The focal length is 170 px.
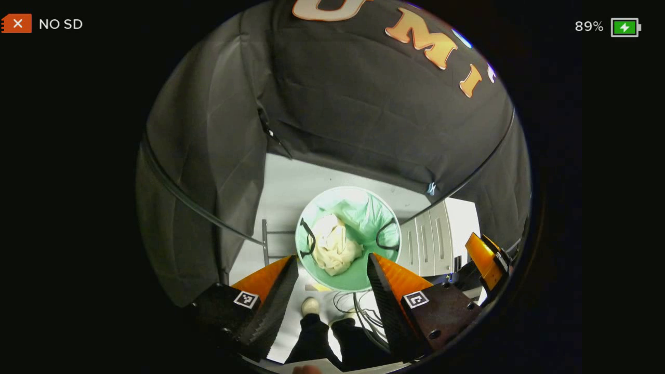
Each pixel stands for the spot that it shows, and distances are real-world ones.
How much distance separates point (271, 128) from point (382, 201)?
0.875 m

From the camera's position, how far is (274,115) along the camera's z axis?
89.7 centimetres

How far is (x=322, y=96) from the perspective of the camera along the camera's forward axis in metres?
0.729

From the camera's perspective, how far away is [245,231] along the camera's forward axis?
877 mm

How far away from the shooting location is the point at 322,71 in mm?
581

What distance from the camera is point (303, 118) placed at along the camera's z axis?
2.960 ft

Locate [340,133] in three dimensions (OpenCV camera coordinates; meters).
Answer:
(0.054, -0.387, 0.952)

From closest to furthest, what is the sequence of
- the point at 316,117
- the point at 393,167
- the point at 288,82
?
the point at 288,82 → the point at 316,117 → the point at 393,167

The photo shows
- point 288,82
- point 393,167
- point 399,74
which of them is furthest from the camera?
point 393,167

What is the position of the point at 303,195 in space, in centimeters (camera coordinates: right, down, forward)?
(-19.5, 4.3, 112.1)

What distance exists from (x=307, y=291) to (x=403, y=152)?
1.110 m

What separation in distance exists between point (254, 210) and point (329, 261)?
1.900 ft

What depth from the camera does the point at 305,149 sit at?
1.140 meters

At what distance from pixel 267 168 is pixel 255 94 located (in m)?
0.613

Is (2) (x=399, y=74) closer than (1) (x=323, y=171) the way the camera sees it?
Yes

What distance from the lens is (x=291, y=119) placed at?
3.005 feet

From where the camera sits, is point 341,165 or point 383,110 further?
point 341,165

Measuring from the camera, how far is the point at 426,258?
626 millimetres

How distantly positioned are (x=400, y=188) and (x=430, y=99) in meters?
0.956

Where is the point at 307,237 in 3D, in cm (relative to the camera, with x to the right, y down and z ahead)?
(-7.8, 17.7, 51.9)

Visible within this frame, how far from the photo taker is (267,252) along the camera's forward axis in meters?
0.843

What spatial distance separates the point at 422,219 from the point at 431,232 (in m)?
0.111

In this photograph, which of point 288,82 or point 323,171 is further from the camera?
point 323,171
